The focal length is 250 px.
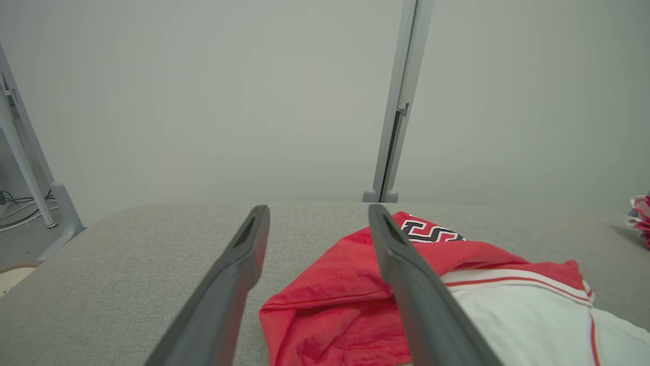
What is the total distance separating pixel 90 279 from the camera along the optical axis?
26.8 centimetres

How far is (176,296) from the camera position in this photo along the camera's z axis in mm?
249

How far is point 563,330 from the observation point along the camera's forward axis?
0.644ft

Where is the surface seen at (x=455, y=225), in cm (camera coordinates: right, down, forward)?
(20.7, 5.1, 39.6)

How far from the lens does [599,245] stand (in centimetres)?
36.9

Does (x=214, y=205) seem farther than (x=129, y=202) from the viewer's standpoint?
No

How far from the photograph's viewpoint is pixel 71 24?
0.55 meters

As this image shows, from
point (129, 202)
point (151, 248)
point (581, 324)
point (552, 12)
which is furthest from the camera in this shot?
point (129, 202)

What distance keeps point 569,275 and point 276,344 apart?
0.934ft

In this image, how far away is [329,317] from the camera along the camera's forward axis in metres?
0.20

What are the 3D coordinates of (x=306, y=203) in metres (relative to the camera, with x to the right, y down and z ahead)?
(-0.034, 0.017, 0.450)

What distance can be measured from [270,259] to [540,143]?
2.894ft

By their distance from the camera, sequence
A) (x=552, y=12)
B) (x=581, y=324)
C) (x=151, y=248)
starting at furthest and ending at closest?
1. (x=552, y=12)
2. (x=151, y=248)
3. (x=581, y=324)

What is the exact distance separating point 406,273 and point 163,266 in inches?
12.06

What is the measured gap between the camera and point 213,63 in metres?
0.61

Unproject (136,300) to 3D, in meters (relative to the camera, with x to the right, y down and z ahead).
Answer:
(-0.189, 0.107, 0.243)

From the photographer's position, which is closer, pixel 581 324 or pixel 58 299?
pixel 581 324

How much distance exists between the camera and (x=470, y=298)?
0.22 m

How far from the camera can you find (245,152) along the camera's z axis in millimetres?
723

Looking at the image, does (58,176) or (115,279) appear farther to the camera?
(58,176)

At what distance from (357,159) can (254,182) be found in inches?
12.80

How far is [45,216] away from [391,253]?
1.28 meters

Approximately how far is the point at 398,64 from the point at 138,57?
0.65m
